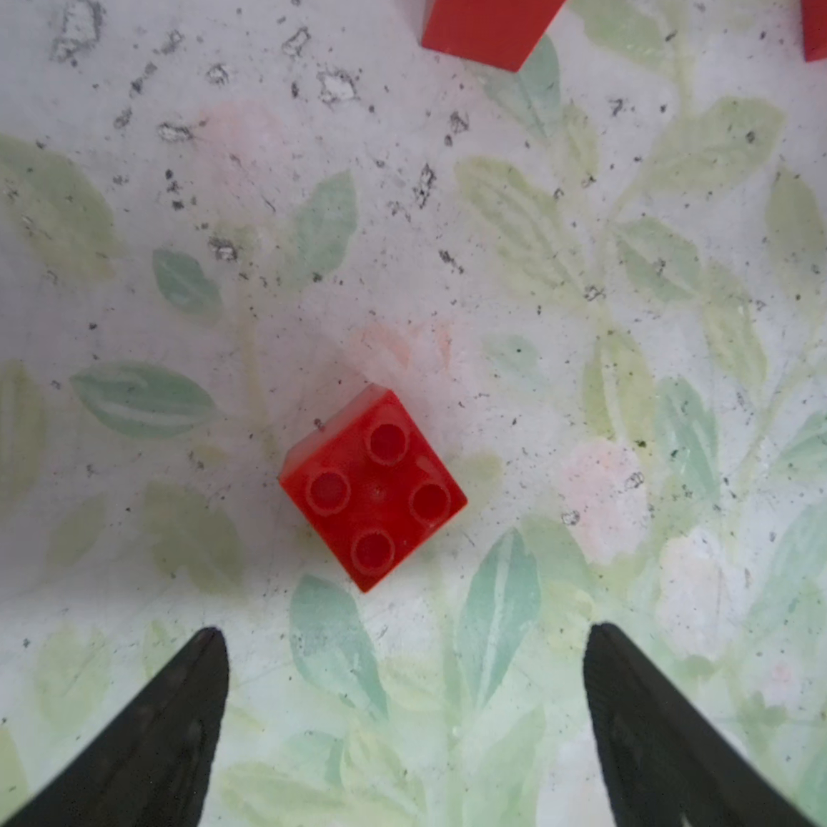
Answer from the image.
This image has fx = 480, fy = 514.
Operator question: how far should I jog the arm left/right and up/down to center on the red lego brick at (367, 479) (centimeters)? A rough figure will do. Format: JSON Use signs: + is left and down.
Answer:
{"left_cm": 1, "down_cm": -2}
